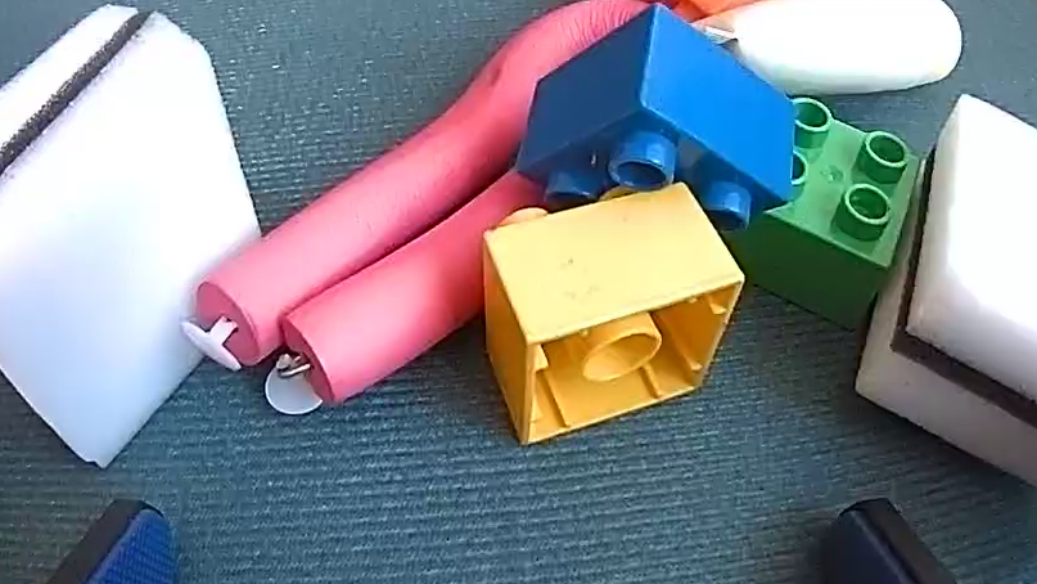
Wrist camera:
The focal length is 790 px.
How must the green block seen at (841,215) translate in the camera frame (left/right, up/down, forward/back) to arrive where the white sponge seen at (76,225) is? Round it. left 0.11 m; down 0.00 m; back 0.03 m
To reach the green block seen at (841,215), which way would the yellow block seen at (612,309) need to slide across the image, right or left? right
Given the green block seen at (841,215), is the yellow block seen at (612,309) down or up from it in the picture? down
What 3D move in camera directions (left/right, up/down, forward/back) takes the white sponge seen at (76,225) to the position of the blue block seen at (657,109)? Round it. right 0.08 m; up 0.02 m; forward 0.01 m
Is the width of the blue block seen at (657,109) smaller than 0.05 m? True or false? true
Vertically in the image, from the blue block seen at (657,109) to the pink handles: up or down? down
As the image shows it, is the pink handles left or right of the yellow block seen at (612,309)? left
